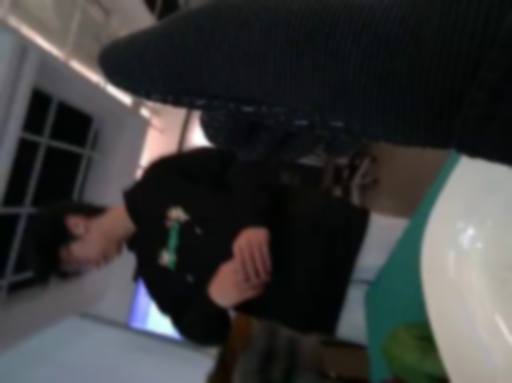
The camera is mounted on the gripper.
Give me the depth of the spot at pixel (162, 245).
~74.9 cm
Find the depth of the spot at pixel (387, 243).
~71.1 cm
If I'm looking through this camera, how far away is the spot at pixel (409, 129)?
~6.6 cm
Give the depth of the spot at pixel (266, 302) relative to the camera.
~72.6 cm
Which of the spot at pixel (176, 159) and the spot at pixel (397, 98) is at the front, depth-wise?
the spot at pixel (397, 98)
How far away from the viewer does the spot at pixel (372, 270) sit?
~70.6 cm
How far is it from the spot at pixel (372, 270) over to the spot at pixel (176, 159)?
~52.9 cm
